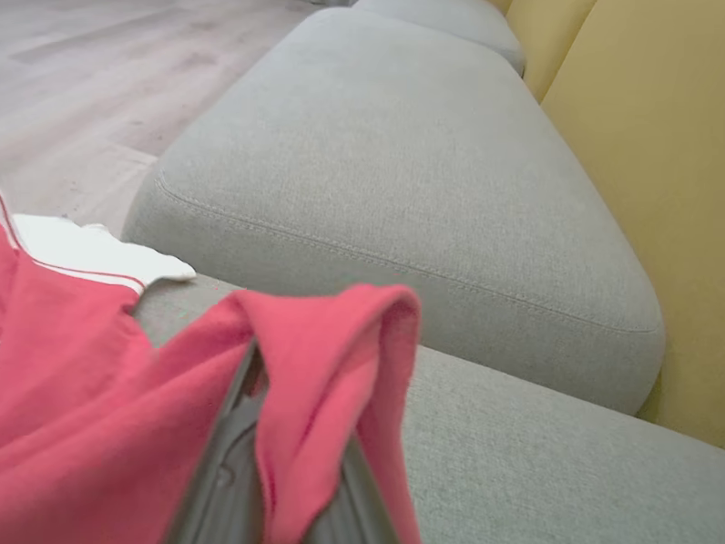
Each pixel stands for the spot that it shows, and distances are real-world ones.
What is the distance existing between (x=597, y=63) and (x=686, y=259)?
66.1 centimetres

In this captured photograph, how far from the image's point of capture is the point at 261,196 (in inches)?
16.50

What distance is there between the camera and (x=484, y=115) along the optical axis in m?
0.725

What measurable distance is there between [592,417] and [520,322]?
0.137 m

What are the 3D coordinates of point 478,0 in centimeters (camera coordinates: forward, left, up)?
(208.1, -47.9, 114.9)

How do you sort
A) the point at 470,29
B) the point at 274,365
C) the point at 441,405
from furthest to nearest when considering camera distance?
1. the point at 470,29
2. the point at 441,405
3. the point at 274,365

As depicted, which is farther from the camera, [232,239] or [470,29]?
[470,29]

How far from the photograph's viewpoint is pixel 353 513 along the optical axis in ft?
0.193

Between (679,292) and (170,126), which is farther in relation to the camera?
(170,126)

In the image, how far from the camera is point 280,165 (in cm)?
45.0

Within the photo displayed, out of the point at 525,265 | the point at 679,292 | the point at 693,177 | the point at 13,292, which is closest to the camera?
the point at 13,292

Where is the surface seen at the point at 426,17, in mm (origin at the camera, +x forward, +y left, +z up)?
(1471, -187, 774)

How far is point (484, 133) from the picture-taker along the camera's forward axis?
25.83 inches

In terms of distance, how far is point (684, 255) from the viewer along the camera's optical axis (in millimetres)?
550

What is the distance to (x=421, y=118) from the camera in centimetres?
63.2

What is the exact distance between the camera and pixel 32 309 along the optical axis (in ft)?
0.604

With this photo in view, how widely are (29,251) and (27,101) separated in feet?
4.073

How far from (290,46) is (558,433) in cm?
78.3

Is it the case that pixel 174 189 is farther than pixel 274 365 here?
Yes

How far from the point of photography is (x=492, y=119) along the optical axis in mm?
722

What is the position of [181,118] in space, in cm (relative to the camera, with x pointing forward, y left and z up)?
(127.7, 52.9, 45.4)

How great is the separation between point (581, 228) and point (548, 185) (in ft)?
0.261

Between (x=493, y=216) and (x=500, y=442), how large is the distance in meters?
0.287
